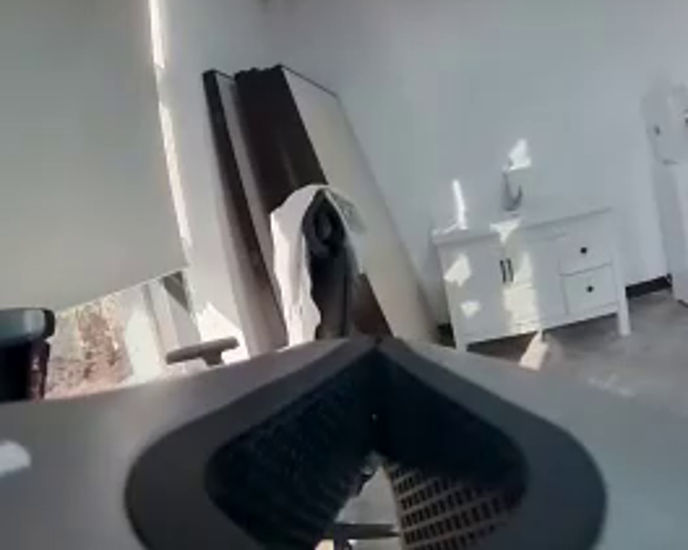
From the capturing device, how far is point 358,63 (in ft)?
8.034

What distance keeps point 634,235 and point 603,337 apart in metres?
0.784

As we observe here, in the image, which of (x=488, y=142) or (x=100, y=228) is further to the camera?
(x=488, y=142)

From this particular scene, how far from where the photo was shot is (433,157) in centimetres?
249.3

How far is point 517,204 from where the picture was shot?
2.431 meters

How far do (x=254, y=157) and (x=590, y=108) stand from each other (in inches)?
84.75

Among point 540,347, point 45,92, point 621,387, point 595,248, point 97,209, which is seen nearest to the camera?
point 45,92

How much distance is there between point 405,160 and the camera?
100.21 inches

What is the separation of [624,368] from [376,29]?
2566mm

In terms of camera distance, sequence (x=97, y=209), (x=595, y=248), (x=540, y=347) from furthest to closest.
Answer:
(x=540, y=347) > (x=595, y=248) > (x=97, y=209)

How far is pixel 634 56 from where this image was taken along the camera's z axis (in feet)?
6.392

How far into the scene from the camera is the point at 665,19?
5.916 ft

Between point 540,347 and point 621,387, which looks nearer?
point 621,387

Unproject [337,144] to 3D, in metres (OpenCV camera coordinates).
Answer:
(-0.045, -0.713, 2.106)

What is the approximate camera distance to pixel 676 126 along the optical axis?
5.639 feet

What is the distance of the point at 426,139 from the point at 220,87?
1393 millimetres

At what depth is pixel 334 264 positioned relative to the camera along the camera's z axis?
1.051 meters

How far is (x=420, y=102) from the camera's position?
241.6cm

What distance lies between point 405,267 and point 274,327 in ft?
3.281

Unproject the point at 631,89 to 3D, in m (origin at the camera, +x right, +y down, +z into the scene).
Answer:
(1.938, -1.126, 2.022)

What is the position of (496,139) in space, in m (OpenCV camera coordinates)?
(1.005, -0.855, 2.357)

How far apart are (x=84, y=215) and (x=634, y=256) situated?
3.082m

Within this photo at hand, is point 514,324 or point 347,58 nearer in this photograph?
point 514,324
